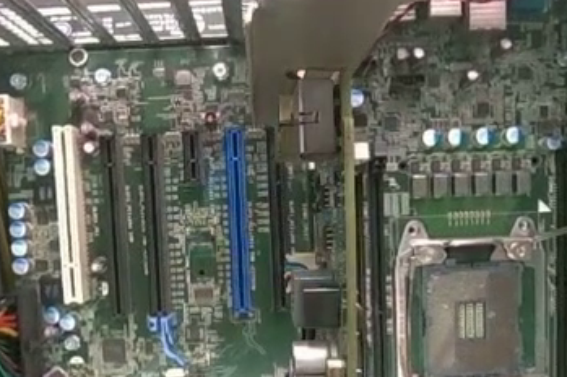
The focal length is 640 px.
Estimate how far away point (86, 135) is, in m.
0.312
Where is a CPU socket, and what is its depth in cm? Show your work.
Position in the image: (468, 293)
Edges: (394, 321), (544, 317)
Apparent span = sqrt((544 - 394)^2 + (321 - 317)^2) = 150 px
Physical span ≈ 7.6 cm
Depth = focal length * physical span / apparent span = 640 * 7.6 / 150 = 32.4 cm
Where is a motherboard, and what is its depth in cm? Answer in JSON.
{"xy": [168, 229], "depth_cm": 32.0}
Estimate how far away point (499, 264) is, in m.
0.320
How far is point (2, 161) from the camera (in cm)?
31.8
